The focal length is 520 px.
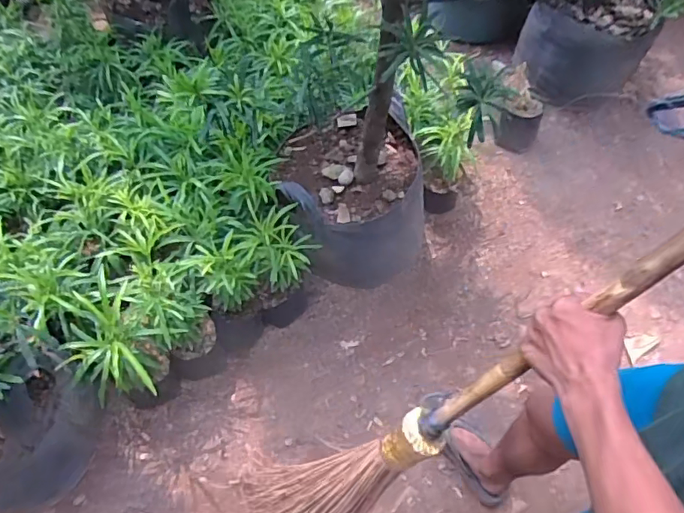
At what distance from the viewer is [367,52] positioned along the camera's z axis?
4.814 feet

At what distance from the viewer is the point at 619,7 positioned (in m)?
1.53

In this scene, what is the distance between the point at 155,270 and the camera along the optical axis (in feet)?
3.57

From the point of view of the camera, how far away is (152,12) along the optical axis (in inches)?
61.41

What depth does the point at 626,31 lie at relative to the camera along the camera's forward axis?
60.67 inches

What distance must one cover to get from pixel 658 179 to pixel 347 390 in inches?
46.22

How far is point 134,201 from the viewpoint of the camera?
1.15 m

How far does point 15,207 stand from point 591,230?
1.48 meters

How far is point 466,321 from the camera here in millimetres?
1334

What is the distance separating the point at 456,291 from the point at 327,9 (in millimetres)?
901

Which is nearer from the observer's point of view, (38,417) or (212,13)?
(38,417)

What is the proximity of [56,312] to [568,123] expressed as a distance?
1549 millimetres

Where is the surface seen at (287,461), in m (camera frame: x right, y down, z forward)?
(-0.118, 0.449, 1.130)

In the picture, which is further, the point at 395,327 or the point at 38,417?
the point at 395,327

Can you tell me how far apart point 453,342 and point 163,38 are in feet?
3.73

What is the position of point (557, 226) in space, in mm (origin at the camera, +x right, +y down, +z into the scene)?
(620, -85, 1503)

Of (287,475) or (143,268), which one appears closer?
(287,475)

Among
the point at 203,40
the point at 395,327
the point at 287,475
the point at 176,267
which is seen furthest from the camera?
the point at 203,40

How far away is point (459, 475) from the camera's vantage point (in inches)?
44.46

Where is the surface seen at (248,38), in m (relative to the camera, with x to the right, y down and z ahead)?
(-0.261, -0.604, 1.475)

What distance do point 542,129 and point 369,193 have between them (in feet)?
2.55

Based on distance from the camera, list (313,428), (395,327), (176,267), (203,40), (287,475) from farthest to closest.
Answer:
1. (203,40)
2. (395,327)
3. (313,428)
4. (176,267)
5. (287,475)

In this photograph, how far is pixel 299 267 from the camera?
1.13 metres
